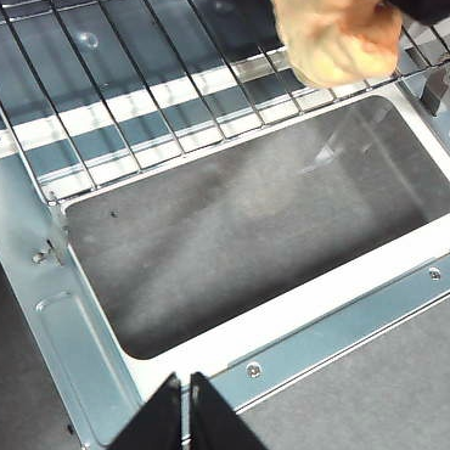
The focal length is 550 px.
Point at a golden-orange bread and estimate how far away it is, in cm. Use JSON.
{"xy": [338, 31], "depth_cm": 23.9}
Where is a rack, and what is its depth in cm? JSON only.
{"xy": [119, 71], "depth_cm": 33.5}
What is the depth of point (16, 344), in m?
0.286
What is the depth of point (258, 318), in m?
0.271
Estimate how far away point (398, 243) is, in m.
0.300
